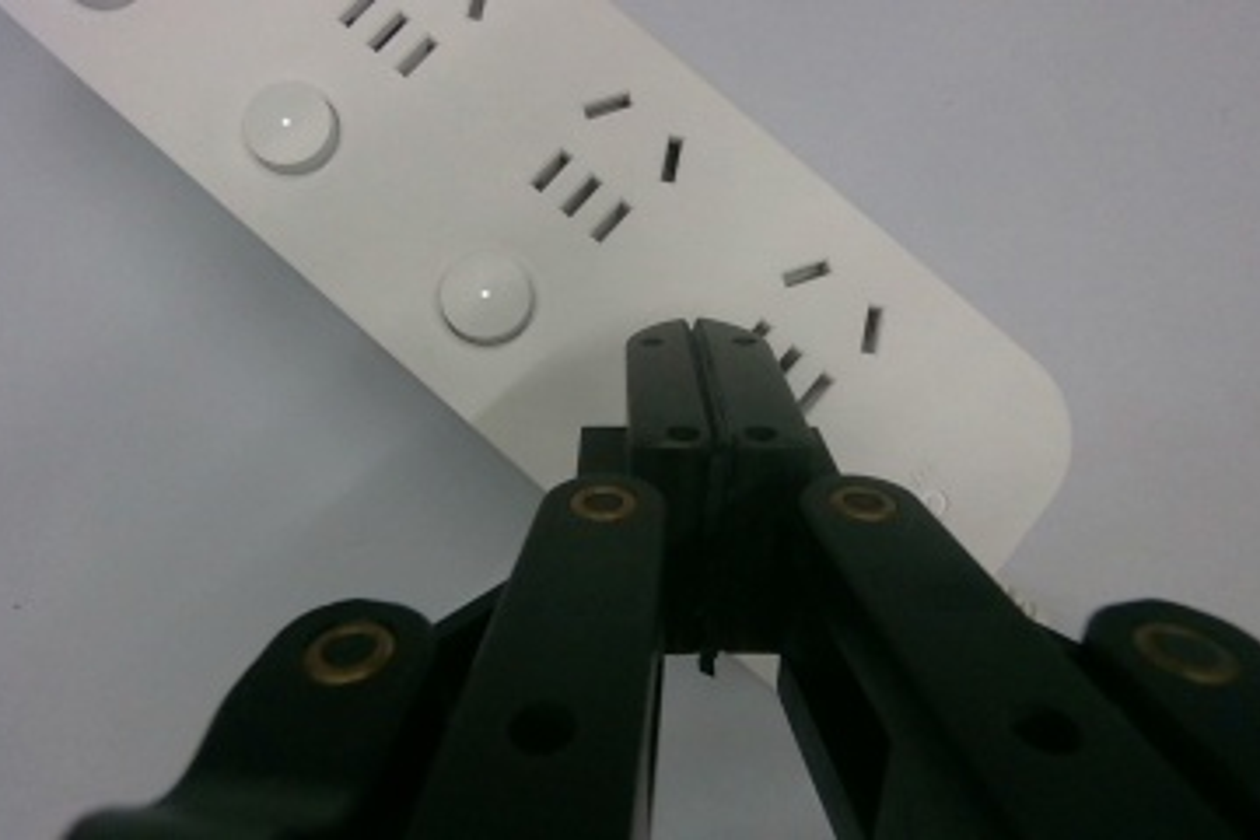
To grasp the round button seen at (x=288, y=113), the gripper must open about 1.5 cm.
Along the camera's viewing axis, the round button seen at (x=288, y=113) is 12.3 cm out.
